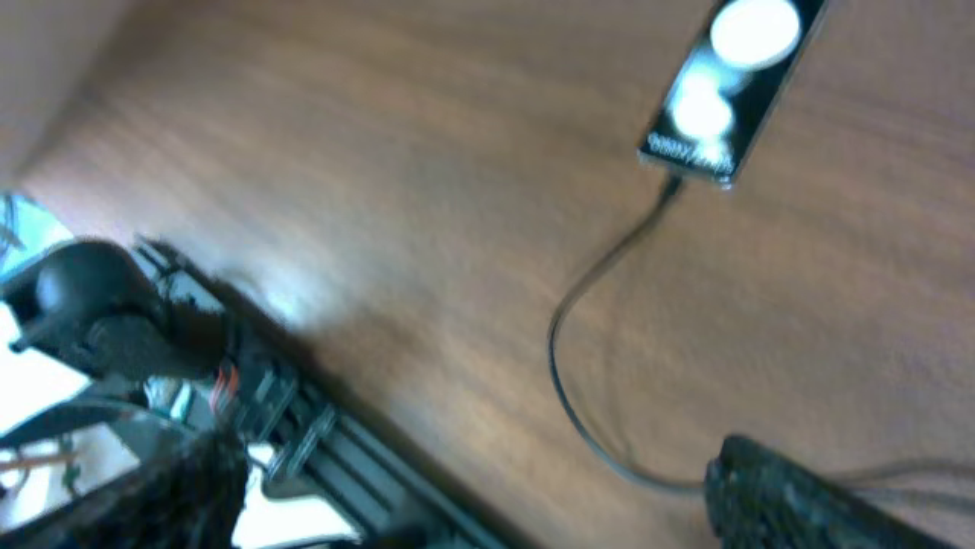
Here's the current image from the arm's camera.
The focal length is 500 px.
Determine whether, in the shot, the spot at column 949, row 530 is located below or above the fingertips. In the shot, the spot at column 949, row 530 is below the fingertips.
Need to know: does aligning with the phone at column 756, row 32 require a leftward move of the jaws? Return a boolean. false
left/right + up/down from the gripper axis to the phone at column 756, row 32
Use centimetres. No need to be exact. You'd move 20 cm right and 8 cm up.
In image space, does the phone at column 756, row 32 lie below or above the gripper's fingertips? In the shot, the phone at column 756, row 32 is above the gripper's fingertips.
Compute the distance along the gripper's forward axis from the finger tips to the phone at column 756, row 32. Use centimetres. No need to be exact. 33 cm or so.
